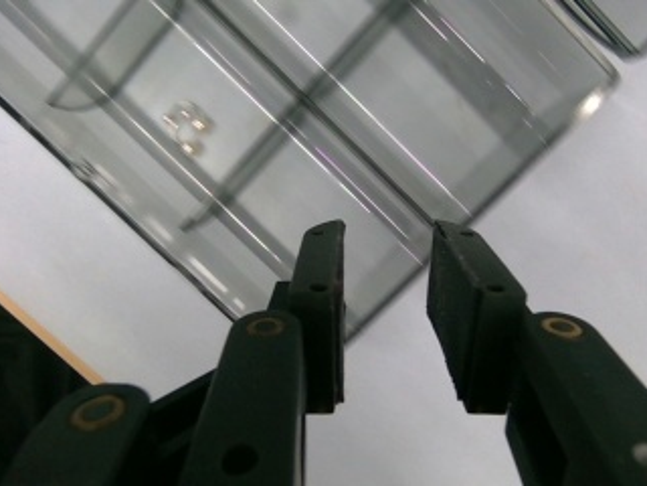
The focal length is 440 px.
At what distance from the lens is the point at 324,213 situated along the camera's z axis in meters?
0.166

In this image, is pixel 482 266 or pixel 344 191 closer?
pixel 482 266

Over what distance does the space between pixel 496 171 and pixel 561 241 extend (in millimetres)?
37

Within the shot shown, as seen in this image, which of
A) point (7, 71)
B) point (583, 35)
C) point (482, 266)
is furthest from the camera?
point (7, 71)

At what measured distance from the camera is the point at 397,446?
0.592 ft

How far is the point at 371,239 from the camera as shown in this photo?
166mm

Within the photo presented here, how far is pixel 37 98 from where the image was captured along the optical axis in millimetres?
170

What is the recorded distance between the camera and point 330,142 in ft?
0.530

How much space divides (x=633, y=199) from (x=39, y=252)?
0.230m

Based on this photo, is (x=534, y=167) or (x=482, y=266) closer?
(x=482, y=266)

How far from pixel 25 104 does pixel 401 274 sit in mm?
156

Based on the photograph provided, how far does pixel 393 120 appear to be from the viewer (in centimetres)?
15.8

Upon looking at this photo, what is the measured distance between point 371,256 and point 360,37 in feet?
0.259

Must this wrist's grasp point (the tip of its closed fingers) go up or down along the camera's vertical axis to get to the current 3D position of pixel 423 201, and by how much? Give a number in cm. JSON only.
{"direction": "up", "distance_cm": 2.4}

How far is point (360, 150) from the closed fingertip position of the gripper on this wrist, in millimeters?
65

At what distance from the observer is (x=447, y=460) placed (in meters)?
0.179

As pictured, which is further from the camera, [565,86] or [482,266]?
[565,86]

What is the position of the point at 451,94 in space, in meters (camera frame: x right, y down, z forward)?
(0.046, -0.053, 0.155)

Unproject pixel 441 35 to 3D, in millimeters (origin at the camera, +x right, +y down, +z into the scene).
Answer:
(42, -73, 152)

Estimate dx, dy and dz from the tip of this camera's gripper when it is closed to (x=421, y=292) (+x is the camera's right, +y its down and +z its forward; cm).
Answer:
(2.2, 1.1, 5.7)

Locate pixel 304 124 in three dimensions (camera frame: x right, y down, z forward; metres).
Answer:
(-0.007, -0.043, 0.161)

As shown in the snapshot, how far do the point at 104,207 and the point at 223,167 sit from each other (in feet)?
0.166

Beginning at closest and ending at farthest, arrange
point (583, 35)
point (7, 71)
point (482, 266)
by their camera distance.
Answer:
1. point (482, 266)
2. point (583, 35)
3. point (7, 71)

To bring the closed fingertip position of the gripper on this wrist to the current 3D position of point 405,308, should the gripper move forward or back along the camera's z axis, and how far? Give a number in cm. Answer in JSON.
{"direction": "forward", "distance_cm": 5.9}

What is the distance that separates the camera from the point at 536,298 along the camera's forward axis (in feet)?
0.539

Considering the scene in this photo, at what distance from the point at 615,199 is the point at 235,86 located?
0.478ft

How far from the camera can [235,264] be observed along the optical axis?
17.3cm
